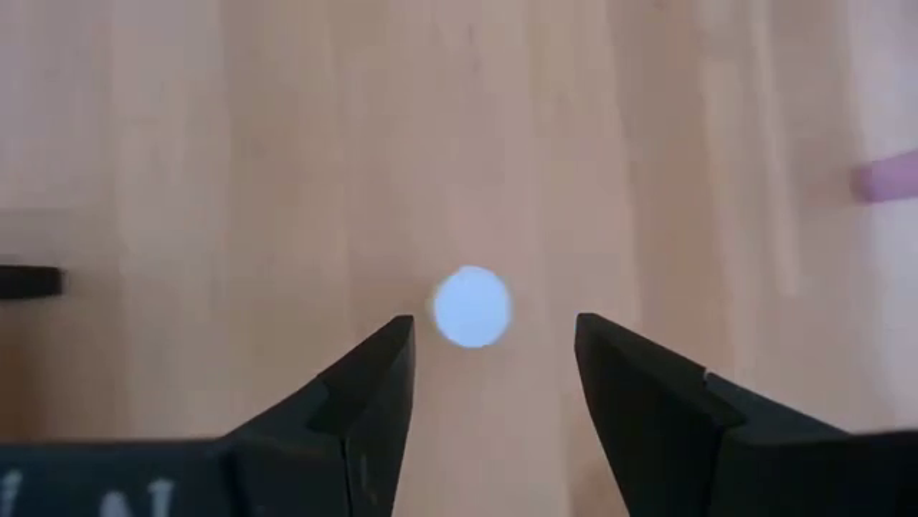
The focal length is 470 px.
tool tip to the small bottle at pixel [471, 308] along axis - 0.04 m
